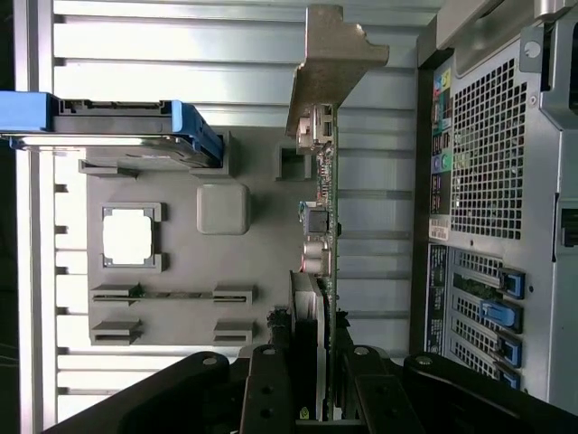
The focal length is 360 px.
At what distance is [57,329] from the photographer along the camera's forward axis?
1.144 feet

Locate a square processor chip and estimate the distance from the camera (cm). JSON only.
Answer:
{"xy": [126, 237], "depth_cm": 32.1}

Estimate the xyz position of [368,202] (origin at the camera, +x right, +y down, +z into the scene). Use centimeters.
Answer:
(7.8, -1.8, 34.6)

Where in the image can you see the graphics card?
[323,235]

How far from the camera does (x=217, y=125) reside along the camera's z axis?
34.1cm

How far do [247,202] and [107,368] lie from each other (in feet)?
0.876

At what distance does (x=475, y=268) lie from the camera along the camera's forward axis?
289mm

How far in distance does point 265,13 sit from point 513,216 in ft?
0.915

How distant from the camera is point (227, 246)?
13.36 inches

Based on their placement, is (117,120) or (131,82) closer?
(117,120)

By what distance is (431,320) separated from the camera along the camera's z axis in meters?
0.336

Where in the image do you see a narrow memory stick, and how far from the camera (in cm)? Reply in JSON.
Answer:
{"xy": [172, 294], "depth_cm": 33.2}

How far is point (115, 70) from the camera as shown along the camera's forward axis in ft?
1.107

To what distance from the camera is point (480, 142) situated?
0.252 metres

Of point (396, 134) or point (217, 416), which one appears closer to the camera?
point (217, 416)

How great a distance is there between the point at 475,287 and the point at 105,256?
0.323m

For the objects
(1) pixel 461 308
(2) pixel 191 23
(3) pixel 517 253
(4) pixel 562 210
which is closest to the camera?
(4) pixel 562 210

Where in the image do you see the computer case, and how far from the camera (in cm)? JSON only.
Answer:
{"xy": [498, 182], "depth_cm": 22.9}

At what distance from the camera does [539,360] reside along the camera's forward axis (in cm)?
19.0

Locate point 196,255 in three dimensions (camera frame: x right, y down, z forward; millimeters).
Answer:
(-87, 32, 339)

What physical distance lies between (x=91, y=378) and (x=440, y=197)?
376mm

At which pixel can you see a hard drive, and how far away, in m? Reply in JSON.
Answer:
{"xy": [116, 126], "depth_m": 0.186}
